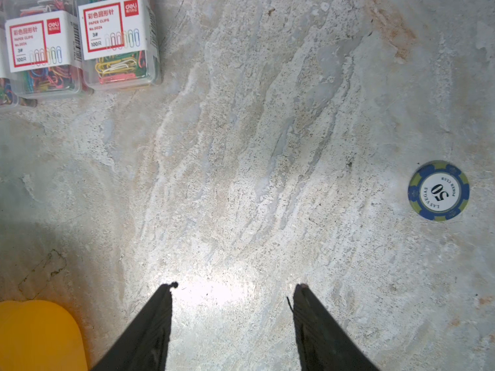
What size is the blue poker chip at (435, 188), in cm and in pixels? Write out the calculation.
True span ≈ 4.2 cm
Edge pixels: (416, 171), (461, 211)
Span in pixels = √((461 − 416)² + (211 − 171)²) = 60 px
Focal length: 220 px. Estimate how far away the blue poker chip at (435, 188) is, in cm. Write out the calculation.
Depth = focal length × true span ÷ span in pixels = 220 × 4.2 ÷ 60 = 15.4 cm
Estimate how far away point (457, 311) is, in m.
0.169
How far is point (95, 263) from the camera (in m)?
0.195
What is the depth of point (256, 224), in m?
0.179
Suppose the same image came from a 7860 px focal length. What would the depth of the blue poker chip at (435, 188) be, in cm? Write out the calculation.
Depth = focal length × true span ÷ span in pixels = 7860 × 4.2 ÷ 60 = 550.2 cm
